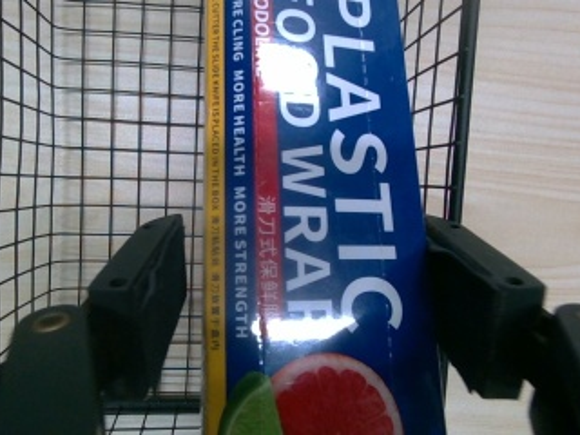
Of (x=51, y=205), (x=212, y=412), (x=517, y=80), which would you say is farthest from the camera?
(x=517, y=80)

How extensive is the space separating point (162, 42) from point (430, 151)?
0.446 ft

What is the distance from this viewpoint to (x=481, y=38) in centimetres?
19.7

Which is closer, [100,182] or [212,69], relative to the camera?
[212,69]

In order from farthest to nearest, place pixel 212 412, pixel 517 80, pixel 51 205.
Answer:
1. pixel 517 80
2. pixel 51 205
3. pixel 212 412

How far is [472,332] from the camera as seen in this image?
0.242 feet

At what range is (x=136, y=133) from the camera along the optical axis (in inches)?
6.95

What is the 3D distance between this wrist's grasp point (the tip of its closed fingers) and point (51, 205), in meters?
0.124

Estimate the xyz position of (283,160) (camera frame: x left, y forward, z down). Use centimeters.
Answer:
(0.1, 7.6, -1.1)

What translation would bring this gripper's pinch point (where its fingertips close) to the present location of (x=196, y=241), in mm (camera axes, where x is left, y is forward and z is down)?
(46, 73, 4)

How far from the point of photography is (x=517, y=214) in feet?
0.686

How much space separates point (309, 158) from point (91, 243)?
14.1cm

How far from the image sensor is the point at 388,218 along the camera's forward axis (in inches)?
3.13

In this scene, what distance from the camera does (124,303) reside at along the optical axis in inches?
2.62

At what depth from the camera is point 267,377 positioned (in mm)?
66

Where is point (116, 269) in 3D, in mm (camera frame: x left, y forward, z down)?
(33, 73, 10)

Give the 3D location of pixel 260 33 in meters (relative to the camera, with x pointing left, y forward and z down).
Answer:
(0.006, 0.082, -0.039)

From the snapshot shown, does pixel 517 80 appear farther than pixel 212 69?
Yes

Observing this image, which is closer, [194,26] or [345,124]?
[345,124]

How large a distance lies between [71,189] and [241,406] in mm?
150

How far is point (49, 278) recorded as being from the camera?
17.5 centimetres

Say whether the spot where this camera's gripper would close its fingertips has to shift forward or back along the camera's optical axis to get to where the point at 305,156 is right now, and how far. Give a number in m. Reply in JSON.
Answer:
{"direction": "back", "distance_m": 0.036}

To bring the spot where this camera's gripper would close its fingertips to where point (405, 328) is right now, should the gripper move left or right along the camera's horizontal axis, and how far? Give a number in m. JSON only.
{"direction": "right", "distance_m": 0.021}

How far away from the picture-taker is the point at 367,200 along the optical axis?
79 millimetres

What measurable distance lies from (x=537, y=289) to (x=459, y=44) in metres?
0.081

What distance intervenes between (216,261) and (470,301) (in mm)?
47

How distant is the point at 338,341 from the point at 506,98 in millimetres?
182
